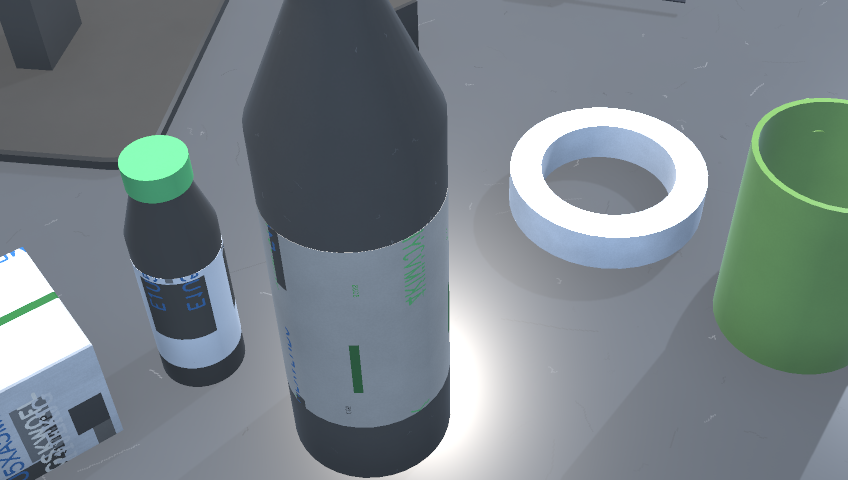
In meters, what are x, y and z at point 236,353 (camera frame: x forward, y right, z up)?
(0.556, -0.094, -0.057)

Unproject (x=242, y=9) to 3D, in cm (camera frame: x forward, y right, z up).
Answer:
(79.3, -13.0, 16.5)

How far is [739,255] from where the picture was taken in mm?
534

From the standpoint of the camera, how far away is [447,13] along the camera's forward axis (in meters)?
0.78

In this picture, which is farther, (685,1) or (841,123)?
(685,1)

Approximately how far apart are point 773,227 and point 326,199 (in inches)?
8.76

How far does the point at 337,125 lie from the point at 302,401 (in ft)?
0.54

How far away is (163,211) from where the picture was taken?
0.48 meters

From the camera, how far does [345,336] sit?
44.3 cm

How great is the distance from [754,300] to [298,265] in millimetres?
238

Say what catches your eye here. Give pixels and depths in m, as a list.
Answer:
- mug (790,242): 0.498 m

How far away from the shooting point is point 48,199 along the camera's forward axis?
0.66m

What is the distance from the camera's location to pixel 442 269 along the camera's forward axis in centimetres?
44.9

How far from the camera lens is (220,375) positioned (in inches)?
21.79

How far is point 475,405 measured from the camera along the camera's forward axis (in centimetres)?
54.3

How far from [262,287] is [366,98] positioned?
9.78 inches

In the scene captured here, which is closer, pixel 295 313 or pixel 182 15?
pixel 295 313

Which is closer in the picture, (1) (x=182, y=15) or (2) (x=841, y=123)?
(2) (x=841, y=123)
